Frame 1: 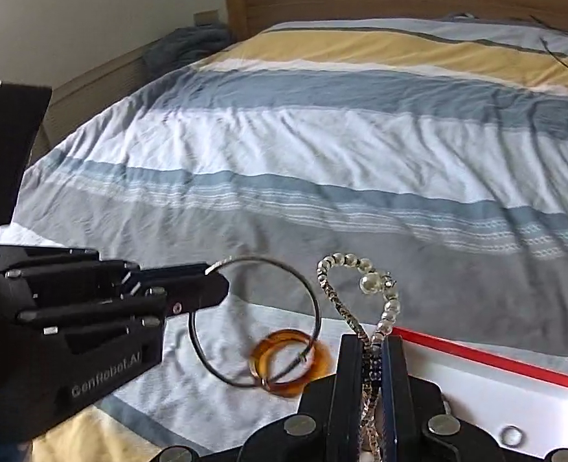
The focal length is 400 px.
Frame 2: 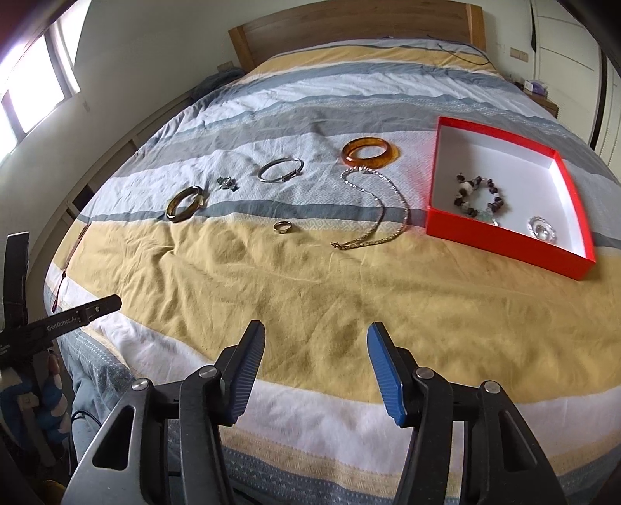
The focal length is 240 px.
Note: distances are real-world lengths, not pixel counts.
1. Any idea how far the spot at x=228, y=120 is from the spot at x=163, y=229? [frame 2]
Best guess: 47.1 cm.
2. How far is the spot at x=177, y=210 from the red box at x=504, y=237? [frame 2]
Straight line: 43.8 cm.
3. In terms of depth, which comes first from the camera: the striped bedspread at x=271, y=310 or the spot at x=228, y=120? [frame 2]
The striped bedspread at x=271, y=310 is nearer.
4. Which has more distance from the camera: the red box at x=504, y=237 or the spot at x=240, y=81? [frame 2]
The spot at x=240, y=81 is deeper.
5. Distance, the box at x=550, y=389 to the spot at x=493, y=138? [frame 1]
56.5 cm or so.
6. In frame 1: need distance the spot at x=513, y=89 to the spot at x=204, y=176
Roughly 86.5 cm in a straight line.
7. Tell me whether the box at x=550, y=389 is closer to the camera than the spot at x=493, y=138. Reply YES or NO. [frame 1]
YES
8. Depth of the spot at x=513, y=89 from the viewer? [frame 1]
Its depth is about 94.2 cm.
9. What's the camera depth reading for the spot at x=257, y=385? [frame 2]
It's roughly 16.4 cm from the lens.
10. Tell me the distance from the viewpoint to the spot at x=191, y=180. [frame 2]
Approximately 38.8 cm.
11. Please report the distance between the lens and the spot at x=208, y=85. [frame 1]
128.9 cm from the camera.
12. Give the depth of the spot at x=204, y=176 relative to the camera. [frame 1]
73.5 cm from the camera.
